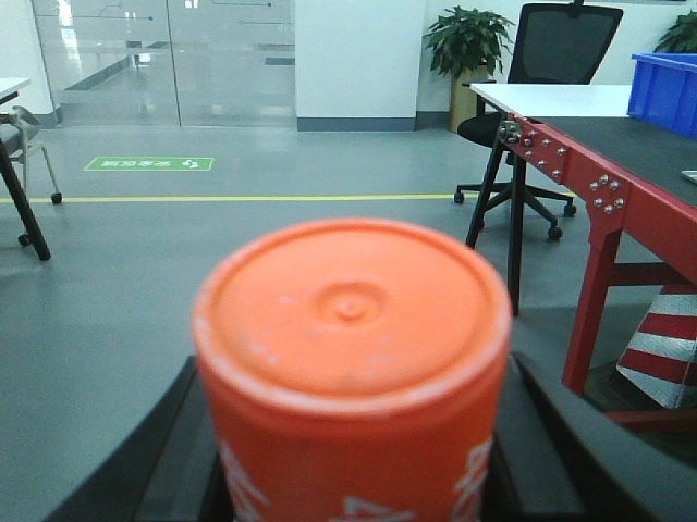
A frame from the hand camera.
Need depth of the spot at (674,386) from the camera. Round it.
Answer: Roughly 1.4 m.
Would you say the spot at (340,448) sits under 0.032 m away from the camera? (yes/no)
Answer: No.
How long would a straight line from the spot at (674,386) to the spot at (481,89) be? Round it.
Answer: Roughly 1.3 m in a straight line.
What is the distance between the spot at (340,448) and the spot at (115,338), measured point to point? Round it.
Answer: Best guess: 1.9 m.
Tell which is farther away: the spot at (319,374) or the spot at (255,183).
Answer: That would be the spot at (255,183).
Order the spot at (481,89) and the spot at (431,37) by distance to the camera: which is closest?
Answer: The spot at (481,89) is closer.
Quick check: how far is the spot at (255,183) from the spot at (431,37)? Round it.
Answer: I'd say 2.0 m.
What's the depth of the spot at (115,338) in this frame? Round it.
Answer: I'd say 1.8 m.
